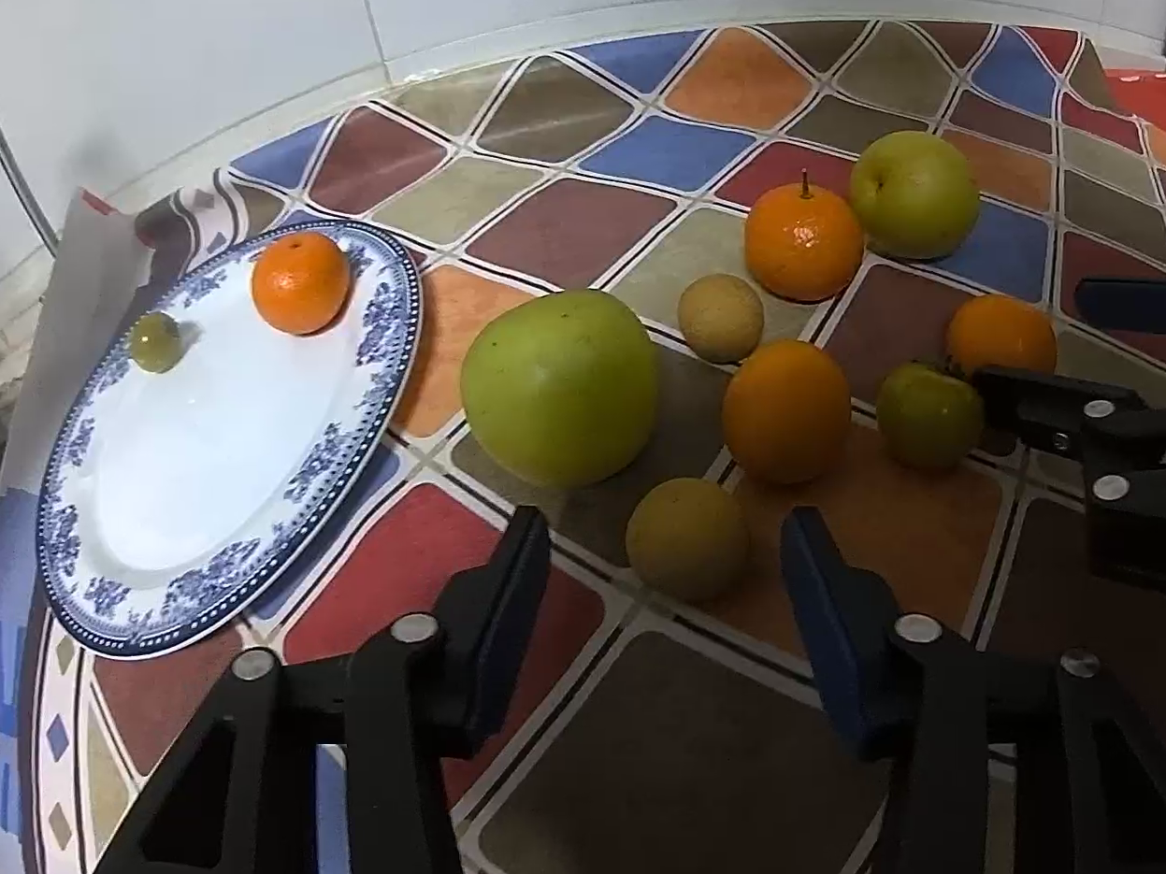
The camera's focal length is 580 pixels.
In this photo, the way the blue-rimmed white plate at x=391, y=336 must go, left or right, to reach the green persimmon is right.
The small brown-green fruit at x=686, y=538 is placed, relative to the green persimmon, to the left in this shot.
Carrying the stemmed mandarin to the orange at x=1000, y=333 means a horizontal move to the right in the frame.
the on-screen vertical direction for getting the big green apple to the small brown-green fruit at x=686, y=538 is down
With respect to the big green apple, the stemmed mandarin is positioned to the right in the frame.
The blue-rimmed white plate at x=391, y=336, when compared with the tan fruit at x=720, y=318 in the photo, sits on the left.
